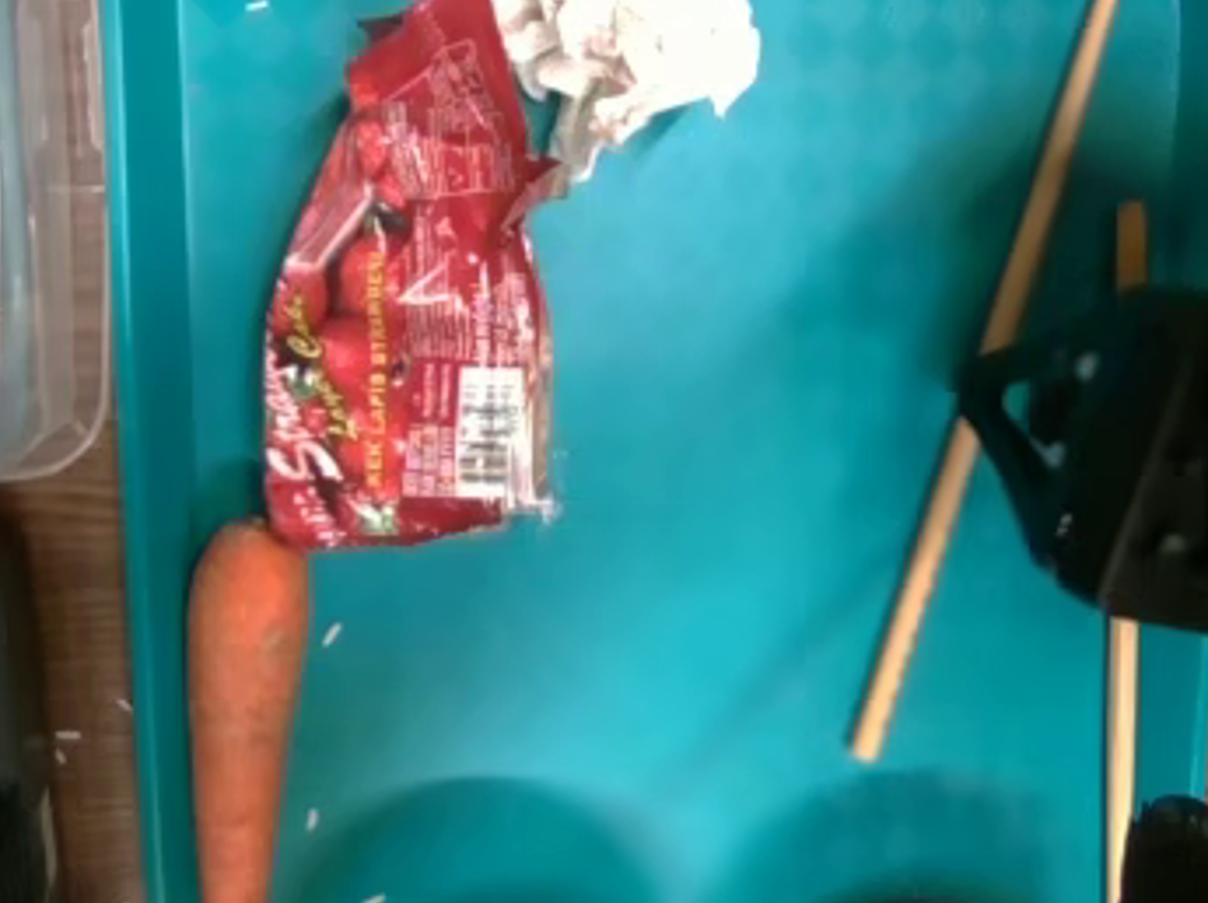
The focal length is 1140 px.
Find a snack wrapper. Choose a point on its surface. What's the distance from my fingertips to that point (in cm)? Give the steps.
Where the fingertips would meet: pixel (574, 840), depth ≈ 9.5 cm
Snack wrapper: pixel (407, 344), depth ≈ 28.0 cm
Forward = object depth - fingertip depth = 28.0 - 9.5 = 18.5 cm
Right of the fingertips ≈ -4.3 cm
Down from the fingertips ≈ -5.7 cm
Straight-line distance = √(forward² + right² + down²) = √(18.5² + (-4.3)² + (-5.7)²) = 19.8 cm
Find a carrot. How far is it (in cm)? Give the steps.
Location: (250, 579)
Edge pixels: (194, 754), (285, 754)
Span in pixels = 285 - 194 = 91 px
True span ≈ 2.3 cm
Depth = focal length × true span / span in pixels = 1140 × 2.3 / 91 = 28.8 cm
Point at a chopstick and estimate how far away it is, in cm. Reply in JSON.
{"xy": [1038, 222], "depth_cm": 32.1}
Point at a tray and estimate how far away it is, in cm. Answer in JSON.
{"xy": [568, 768], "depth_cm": 32.4}
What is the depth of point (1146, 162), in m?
0.324
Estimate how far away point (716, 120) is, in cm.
30.5
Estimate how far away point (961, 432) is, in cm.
32.6
